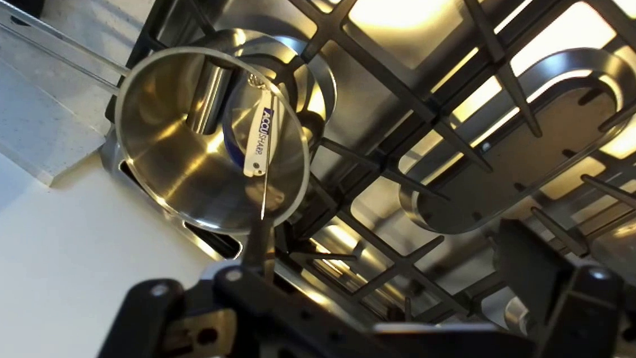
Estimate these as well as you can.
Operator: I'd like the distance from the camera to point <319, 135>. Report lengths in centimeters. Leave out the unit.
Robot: 40.6
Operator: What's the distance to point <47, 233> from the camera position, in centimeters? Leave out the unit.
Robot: 44.3
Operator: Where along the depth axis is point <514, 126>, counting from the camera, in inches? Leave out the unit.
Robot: 16.9
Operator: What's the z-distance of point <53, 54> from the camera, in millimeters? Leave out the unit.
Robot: 485
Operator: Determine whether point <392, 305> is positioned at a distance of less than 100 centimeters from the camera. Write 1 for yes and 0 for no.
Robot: 1
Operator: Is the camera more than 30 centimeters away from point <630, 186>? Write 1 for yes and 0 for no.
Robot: 1
